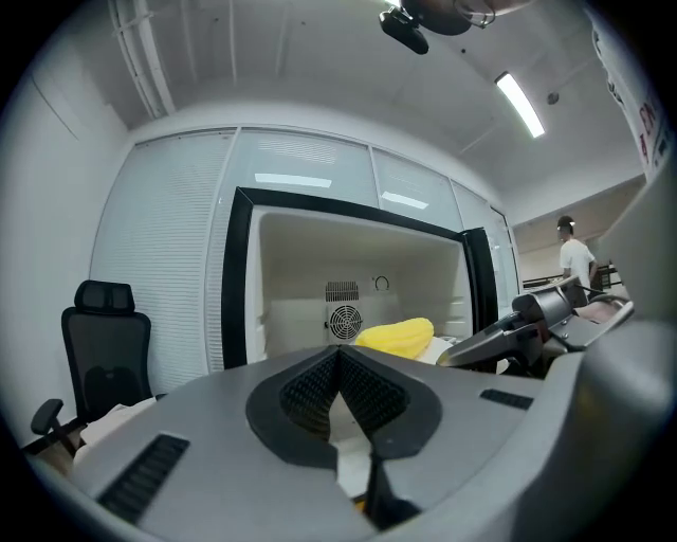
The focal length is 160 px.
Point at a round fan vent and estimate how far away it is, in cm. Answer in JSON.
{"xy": [344, 321], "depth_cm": 35.1}
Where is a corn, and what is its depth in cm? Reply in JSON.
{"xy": [405, 339], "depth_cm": 16.9}
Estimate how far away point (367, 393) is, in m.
0.075
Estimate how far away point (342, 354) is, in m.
0.098
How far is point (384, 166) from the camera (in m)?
1.169
